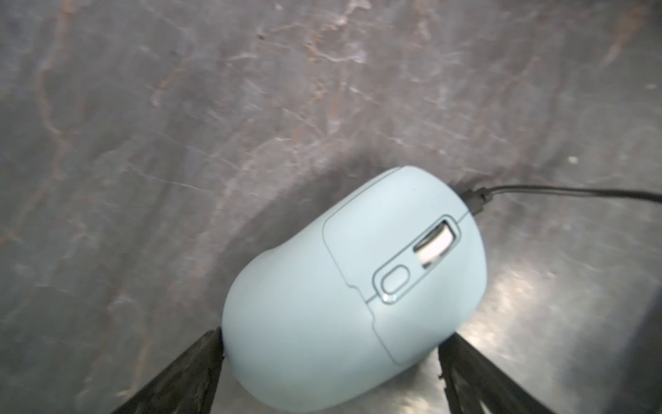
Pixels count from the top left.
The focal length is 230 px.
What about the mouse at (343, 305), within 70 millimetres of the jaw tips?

Yep

